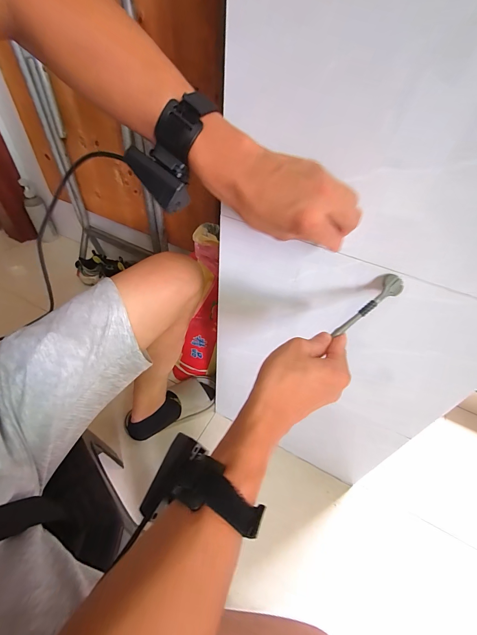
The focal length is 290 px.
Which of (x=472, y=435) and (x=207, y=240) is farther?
(x=472, y=435)

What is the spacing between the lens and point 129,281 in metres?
0.472

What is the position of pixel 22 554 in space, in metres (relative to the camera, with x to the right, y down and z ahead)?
(-0.210, 0.231, 0.282)

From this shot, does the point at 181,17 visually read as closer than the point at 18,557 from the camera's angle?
No

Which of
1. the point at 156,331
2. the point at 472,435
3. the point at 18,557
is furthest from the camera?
the point at 472,435

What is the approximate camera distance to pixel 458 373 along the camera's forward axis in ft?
1.239

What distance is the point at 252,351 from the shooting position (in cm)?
56.6

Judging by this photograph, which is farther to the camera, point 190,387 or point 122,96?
point 190,387

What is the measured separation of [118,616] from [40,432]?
0.299m

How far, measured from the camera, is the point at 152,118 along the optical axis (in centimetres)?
26.2

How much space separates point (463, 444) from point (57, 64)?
1.135 meters

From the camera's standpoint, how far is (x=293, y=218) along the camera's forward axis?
0.255 metres

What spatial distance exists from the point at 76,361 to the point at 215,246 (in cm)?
36.8

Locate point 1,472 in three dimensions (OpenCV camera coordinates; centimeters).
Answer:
(-26.5, 17.4, 32.4)

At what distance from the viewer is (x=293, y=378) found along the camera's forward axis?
26.0 centimetres

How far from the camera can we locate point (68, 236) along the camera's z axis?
1.363 meters

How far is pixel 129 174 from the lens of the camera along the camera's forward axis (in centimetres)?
87.1

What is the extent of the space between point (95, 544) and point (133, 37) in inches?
22.41

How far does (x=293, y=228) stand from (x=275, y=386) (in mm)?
144

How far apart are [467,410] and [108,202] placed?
1344 mm

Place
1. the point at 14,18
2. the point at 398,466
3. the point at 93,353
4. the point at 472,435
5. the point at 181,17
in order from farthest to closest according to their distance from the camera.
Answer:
the point at 472,435
the point at 398,466
the point at 181,17
the point at 93,353
the point at 14,18

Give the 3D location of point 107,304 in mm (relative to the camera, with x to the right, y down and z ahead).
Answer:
(-198, -19, 437)

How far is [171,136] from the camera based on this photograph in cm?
26.5
